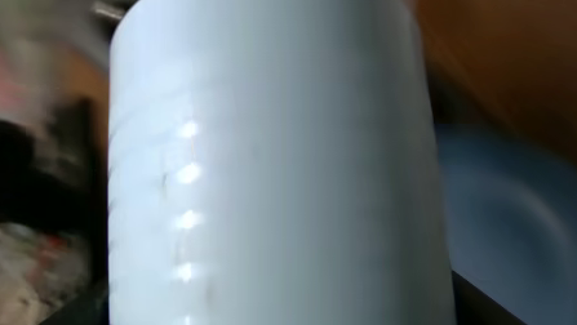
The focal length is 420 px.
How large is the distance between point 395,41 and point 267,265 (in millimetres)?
51

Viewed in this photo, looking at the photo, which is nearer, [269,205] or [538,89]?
[269,205]

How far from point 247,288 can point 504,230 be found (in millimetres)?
344

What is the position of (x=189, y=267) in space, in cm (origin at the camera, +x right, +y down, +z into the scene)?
(-1.6, 1.6, 6.5)

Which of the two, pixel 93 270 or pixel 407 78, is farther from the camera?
pixel 93 270

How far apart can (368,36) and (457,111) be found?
376 millimetres

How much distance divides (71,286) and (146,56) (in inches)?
17.17

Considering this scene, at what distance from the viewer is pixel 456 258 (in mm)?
355

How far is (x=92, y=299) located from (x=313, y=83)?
0.181 ft

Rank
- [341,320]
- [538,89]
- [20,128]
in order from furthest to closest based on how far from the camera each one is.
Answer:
1. [20,128]
2. [538,89]
3. [341,320]

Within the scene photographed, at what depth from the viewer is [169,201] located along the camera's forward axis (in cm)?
6.9

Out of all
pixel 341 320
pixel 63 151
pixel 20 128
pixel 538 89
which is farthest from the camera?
pixel 63 151

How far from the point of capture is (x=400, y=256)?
0.234ft

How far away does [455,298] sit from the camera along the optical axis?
79 mm

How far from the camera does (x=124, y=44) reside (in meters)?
0.085

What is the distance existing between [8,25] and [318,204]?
3.257ft

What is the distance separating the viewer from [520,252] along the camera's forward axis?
34.1cm

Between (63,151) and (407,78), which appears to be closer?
(407,78)

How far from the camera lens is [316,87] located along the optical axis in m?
0.071

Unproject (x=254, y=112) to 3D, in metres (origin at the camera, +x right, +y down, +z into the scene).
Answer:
(-0.006, -0.008, 0.069)

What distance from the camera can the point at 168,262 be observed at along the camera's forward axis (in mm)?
67

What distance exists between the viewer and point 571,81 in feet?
1.316

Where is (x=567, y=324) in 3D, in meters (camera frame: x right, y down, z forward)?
(0.196, 0.114, 0.306)
